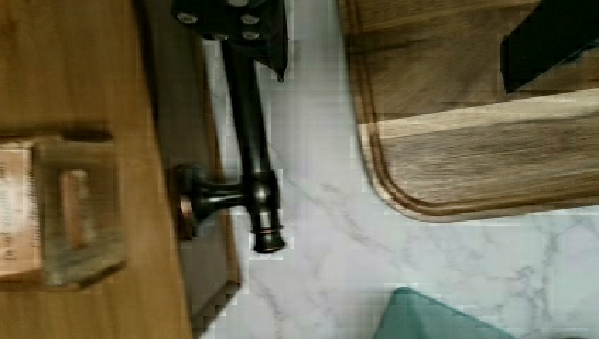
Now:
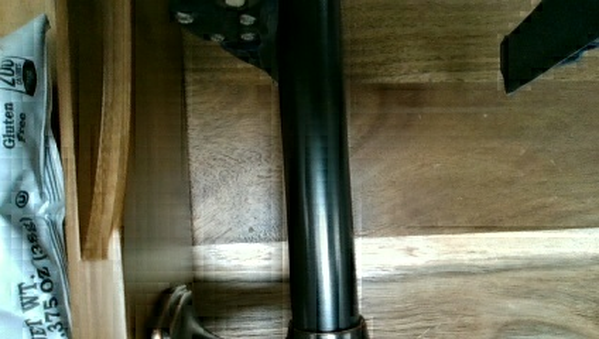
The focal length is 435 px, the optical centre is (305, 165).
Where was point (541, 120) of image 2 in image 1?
out of view
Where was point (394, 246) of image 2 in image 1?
[595, 92]
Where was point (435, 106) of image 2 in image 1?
out of view
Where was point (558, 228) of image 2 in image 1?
out of view
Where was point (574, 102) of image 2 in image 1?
out of view
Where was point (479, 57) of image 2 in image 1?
out of view
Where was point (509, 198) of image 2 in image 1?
out of view
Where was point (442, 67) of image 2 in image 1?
out of view
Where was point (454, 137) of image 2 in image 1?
out of view
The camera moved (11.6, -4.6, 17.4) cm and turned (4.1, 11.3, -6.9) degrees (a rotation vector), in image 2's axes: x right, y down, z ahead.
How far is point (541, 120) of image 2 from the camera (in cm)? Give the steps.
In image 1: out of view, so can't triangulate
Depth by eye ≈ 21.4 cm
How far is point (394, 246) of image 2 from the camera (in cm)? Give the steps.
In image 1: (595, 92)
Lens distortion: small
Without the rotation = (595, 92) rotated by (-4.1, -11.3, 6.9) degrees = (487, 156)
Parallax in x = 487 - 394 = 93 px
Pixels from centre = 487 - 305 = 182 px
Depth = (focal length · move right - pixels from centre · move ahead) / parallax = (435 · 11.6 - 182 · 17.4) / 93 = (5046 - 3166.8) / 93 = 1879.2 / 93 = 20.2 cm
